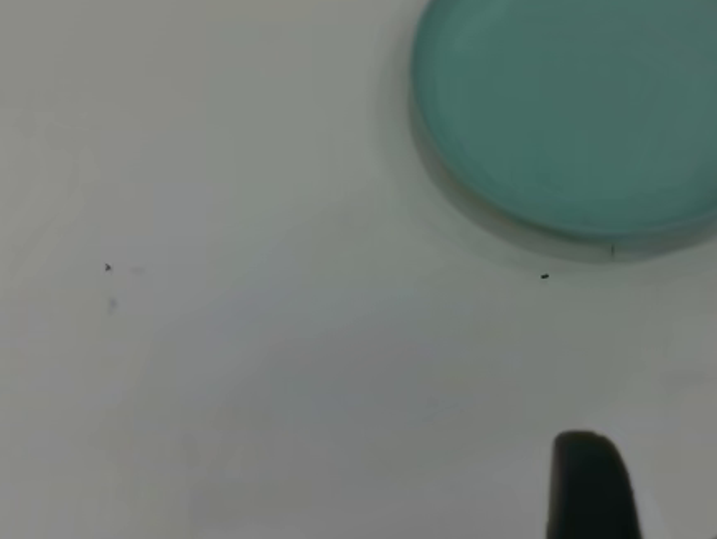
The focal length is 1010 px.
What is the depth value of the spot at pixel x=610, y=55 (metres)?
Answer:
That's 0.521 metres.
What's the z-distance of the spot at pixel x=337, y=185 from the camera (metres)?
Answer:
Roughly 0.513 metres from the viewpoint.
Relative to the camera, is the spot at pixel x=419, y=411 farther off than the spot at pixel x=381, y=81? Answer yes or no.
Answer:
no
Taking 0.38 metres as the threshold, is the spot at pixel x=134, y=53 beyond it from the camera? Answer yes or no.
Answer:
yes
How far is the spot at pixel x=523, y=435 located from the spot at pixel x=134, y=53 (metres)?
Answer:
I get 0.304 metres.
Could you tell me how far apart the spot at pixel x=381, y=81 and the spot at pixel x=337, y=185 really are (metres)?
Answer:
My estimate is 0.067 metres.
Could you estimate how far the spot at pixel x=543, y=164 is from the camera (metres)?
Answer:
Looks like 0.496 metres.
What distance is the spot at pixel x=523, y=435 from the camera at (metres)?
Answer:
Maybe 0.439 metres.
